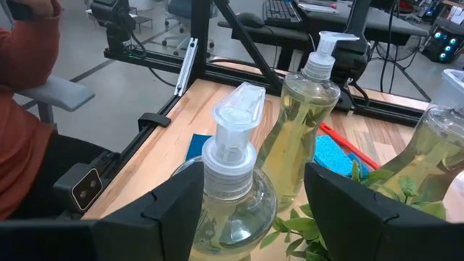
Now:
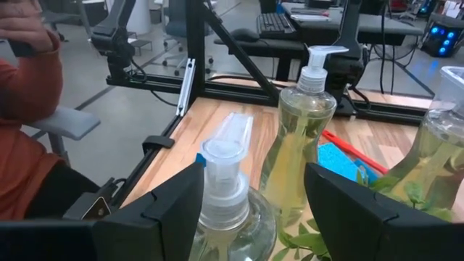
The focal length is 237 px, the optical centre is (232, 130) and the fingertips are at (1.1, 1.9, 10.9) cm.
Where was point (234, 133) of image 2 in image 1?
[245, 103]
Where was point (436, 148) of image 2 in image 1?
[432, 146]
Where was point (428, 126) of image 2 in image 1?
[429, 123]
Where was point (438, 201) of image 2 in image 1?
[429, 197]
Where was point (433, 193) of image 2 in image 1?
[424, 190]
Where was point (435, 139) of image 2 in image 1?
[434, 137]
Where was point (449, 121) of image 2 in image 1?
[450, 120]
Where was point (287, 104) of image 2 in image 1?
[291, 89]
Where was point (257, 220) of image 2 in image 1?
[257, 197]
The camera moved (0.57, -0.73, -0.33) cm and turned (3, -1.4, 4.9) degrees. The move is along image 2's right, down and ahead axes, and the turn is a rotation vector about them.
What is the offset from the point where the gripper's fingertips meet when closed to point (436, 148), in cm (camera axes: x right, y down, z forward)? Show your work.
Same point in image 1: (432, 146)
Lens distortion: small
Corrected for the turn = (432, 146) rotated by (-3, 1.4, -4.9) degrees = (444, 141)
Shift in x = 444 - 436 = 8 px, too small to triangulate
Depth ~ 23.5 cm
Right of the camera ~ 20.5 cm
Down from the camera ~ 1.8 cm
Offset = (right, down, depth) - fingertips = (20.5, 1.8, 23.5) - (1.1, 1.9, 10.9) = (19.4, -0.1, 12.6) cm
Is that point where the fingertips would close? no
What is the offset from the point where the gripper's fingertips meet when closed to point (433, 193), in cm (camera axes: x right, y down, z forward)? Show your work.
Same point in image 1: (424, 190)
Lens distortion: small
Corrected for the turn = (424, 190) rotated by (-3, 1.4, -4.9) degrees = (442, 187)
Shift in x = 442 - 433 = 9 px, too small to triangulate
Depth ~ 25.2 cm
Right of the camera ~ 21.6 cm
Down from the camera ~ 6.8 cm
Offset = (right, down, depth) - fingertips = (21.6, 6.8, 25.2) - (1.1, 1.9, 10.9) = (20.5, 4.9, 14.3) cm
Is that point where the fingertips would close? no
